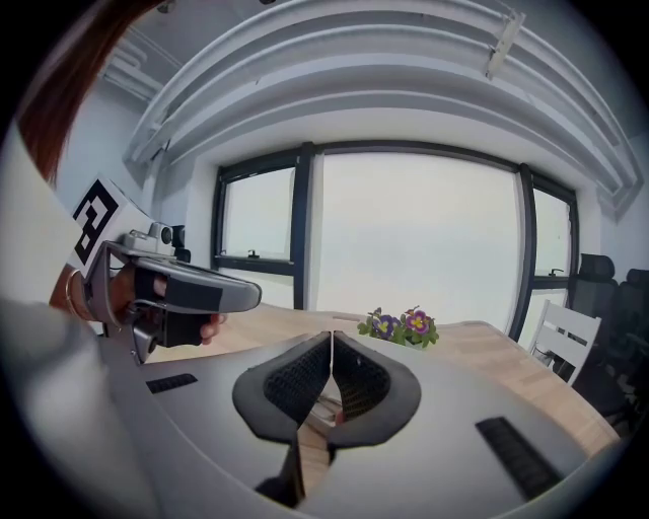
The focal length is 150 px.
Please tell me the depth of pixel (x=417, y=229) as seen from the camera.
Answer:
The z-distance from the camera to pixel (x=417, y=229) is 87.7 cm.
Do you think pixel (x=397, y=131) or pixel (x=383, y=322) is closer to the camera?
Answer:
Checking pixel (x=397, y=131) against pixel (x=383, y=322), the one with less depth is pixel (x=383, y=322).
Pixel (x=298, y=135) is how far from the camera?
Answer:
The camera sees pixel (x=298, y=135) at a depth of 82.8 cm.
